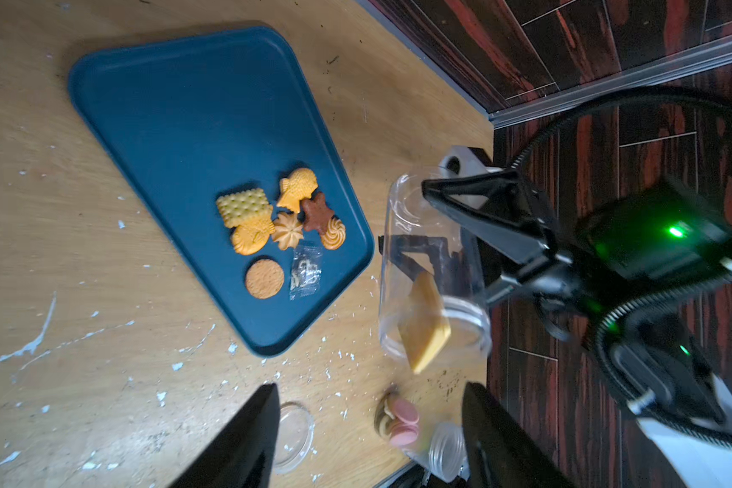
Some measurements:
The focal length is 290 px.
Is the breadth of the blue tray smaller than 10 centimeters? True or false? False
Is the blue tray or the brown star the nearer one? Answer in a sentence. The blue tray is closest.
